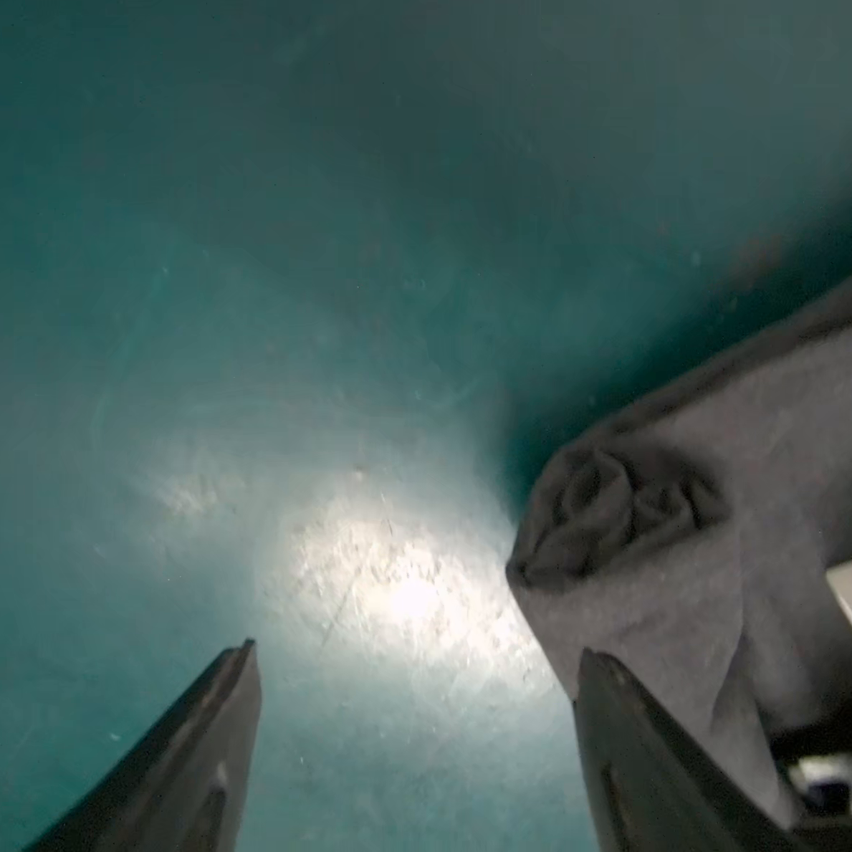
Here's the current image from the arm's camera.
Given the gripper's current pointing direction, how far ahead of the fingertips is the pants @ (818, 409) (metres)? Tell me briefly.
About 0.079 meters, forward only.
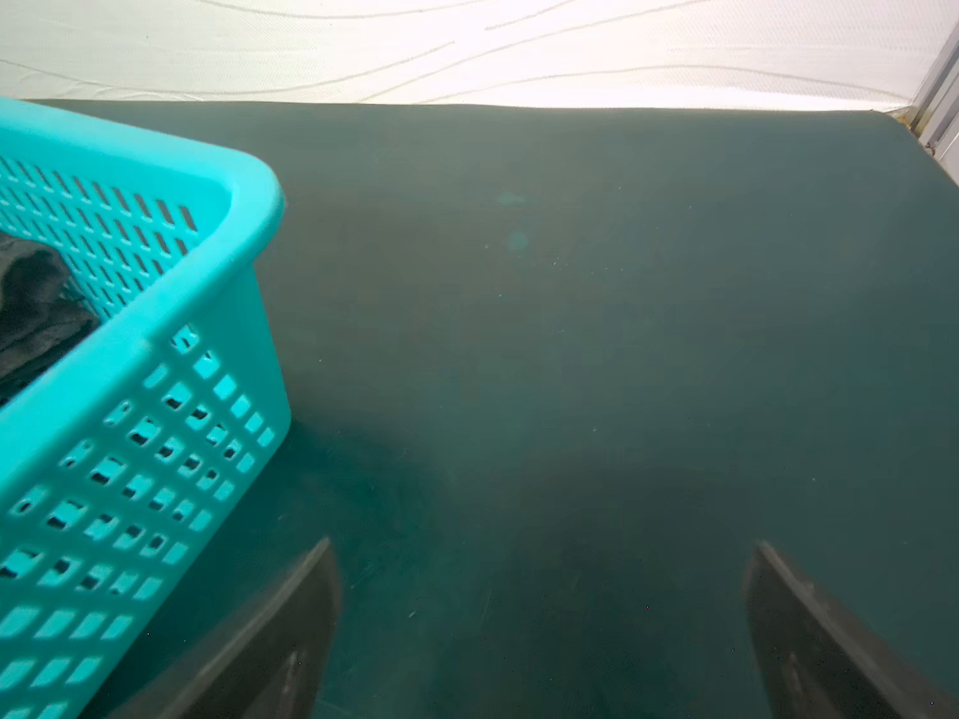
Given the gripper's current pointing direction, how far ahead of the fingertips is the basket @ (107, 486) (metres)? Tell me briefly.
About 0.027 meters, forward only.
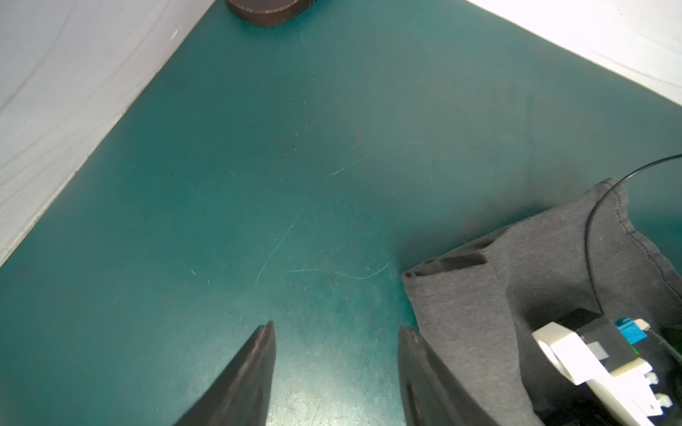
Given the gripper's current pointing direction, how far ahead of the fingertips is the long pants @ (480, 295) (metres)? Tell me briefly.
About 0.086 meters, forward only.
